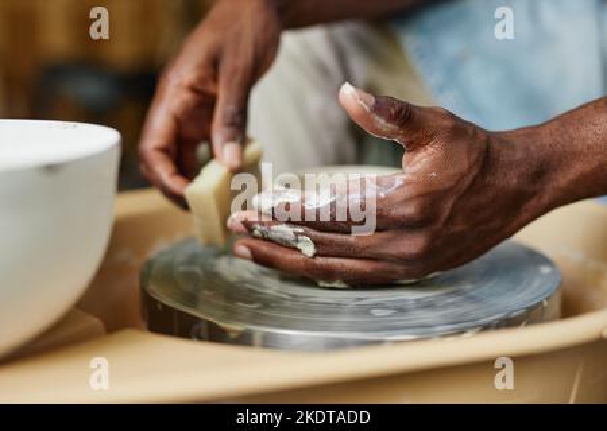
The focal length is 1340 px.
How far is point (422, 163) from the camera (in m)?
0.90
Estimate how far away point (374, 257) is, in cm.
94.1
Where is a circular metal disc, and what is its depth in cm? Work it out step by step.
Pixel: (352, 309)
Edges: (150, 296), (551, 296)
Span in pixels = 551 - 150 = 401 px
True span ≈ 28.5 cm
Distance from the camera = focal length × true span / span in pixels = 1340 × 28.5 / 401 = 95.2 cm
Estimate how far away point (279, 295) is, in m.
0.97
